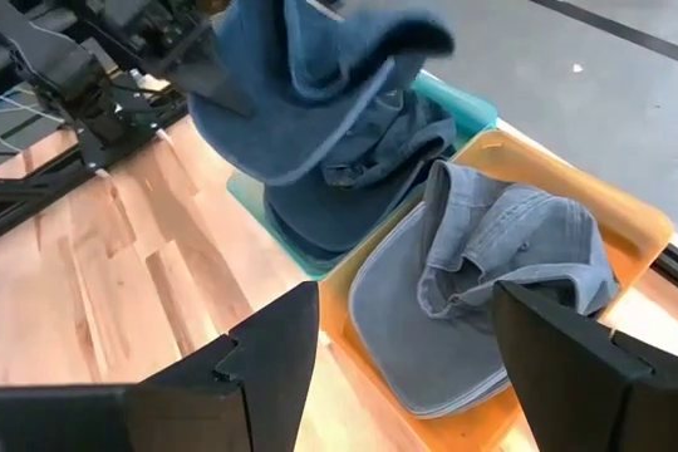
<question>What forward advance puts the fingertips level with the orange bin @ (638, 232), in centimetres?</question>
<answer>approx. 21 cm</answer>
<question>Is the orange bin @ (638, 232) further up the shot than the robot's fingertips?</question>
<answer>yes</answer>
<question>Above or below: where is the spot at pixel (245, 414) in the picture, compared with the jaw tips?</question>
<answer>below</answer>
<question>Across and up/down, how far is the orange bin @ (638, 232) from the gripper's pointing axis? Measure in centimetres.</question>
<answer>20 cm to the right / 6 cm down</answer>
